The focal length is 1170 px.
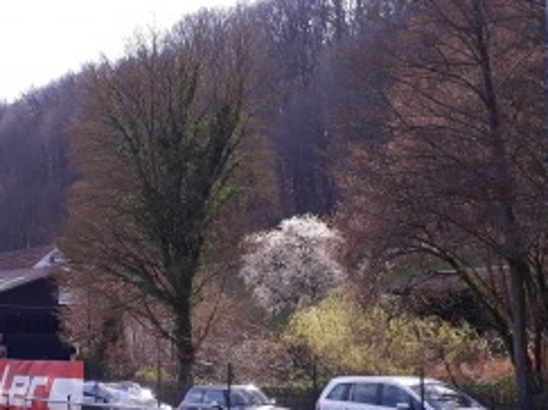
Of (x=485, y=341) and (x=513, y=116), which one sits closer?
(x=513, y=116)

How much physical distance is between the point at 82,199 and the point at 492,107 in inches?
634

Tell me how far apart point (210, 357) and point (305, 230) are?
16.7m

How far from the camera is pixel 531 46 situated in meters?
29.3

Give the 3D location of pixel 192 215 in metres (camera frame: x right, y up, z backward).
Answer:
(-2.83, -0.35, -40.99)

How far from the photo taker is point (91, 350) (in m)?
46.7

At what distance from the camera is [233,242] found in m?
41.8

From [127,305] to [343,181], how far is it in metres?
10.4

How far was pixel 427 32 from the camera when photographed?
33102 millimetres

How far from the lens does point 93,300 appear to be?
43365 mm

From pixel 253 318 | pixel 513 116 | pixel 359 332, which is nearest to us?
pixel 513 116

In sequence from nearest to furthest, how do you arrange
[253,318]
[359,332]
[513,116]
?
[513,116], [359,332], [253,318]

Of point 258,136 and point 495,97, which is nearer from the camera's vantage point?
point 495,97

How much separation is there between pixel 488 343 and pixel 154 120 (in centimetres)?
1381

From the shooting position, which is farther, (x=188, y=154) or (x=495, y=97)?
(x=188, y=154)

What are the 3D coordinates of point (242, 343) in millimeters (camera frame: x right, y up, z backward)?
(-1131, -4997, -42262)

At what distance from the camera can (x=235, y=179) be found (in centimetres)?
4201

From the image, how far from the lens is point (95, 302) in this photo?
43710mm

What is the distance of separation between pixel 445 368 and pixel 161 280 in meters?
10.3

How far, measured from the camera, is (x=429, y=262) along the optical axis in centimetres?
3754

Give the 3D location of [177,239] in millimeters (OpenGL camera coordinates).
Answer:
(-3362, -1209, -40685)

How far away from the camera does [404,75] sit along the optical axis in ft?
110

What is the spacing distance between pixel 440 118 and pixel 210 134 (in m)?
10.8
